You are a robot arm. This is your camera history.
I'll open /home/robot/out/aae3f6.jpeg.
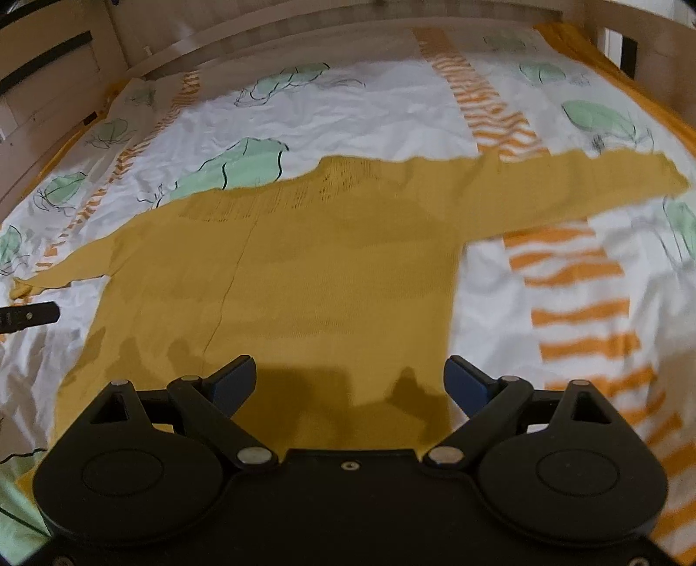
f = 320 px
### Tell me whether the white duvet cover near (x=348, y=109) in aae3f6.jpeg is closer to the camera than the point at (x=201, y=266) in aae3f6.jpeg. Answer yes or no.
No

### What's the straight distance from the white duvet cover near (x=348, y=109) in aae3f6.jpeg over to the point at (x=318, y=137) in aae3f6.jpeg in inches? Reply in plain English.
Going straight from the white duvet cover near (x=348, y=109) in aae3f6.jpeg to the point at (x=318, y=137) in aae3f6.jpeg covers 4.2 inches.

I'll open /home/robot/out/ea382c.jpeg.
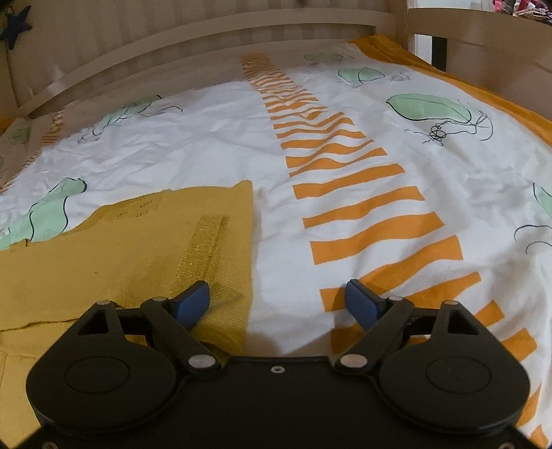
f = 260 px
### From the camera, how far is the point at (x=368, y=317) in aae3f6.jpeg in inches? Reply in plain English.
The distance between the lens and the point at (x=368, y=317) in aae3f6.jpeg is 9.2 inches.

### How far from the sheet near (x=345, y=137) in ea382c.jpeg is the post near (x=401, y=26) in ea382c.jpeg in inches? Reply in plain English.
Measured point to point, the post near (x=401, y=26) in ea382c.jpeg and the sheet near (x=345, y=137) in ea382c.jpeg are 36.0 inches apart.

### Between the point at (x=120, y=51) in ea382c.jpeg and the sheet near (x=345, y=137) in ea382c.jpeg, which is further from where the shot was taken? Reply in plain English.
Out of the sheet near (x=345, y=137) in ea382c.jpeg and the point at (x=120, y=51) in ea382c.jpeg, the one further from the camera is the point at (x=120, y=51) in ea382c.jpeg.

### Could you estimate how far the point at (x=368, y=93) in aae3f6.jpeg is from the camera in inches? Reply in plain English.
The point at (x=368, y=93) in aae3f6.jpeg has a depth from the camera of 21.6 inches.

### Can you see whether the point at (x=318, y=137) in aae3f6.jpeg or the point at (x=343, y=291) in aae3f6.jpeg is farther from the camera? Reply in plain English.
For the point at (x=318, y=137) in aae3f6.jpeg versus the point at (x=343, y=291) in aae3f6.jpeg, the deeper object is the point at (x=318, y=137) in aae3f6.jpeg.

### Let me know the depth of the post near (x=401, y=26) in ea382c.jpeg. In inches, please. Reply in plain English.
The post near (x=401, y=26) in ea382c.jpeg has a depth from the camera of 27.3 inches.

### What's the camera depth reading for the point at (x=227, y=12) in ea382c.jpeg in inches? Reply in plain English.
The distance from the camera to the point at (x=227, y=12) in ea382c.jpeg is 28.3 inches.

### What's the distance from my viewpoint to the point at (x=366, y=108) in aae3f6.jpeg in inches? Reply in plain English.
The range from the camera to the point at (x=366, y=108) in aae3f6.jpeg is 19.4 inches.

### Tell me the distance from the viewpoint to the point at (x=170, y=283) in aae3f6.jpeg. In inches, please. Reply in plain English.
The estimated depth of the point at (x=170, y=283) in aae3f6.jpeg from the camera is 12.4 inches.

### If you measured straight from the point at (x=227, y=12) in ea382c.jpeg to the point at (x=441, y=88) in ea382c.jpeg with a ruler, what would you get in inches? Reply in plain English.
Straight-line distance, the point at (x=227, y=12) in ea382c.jpeg to the point at (x=441, y=88) in ea382c.jpeg: 32.7 inches.

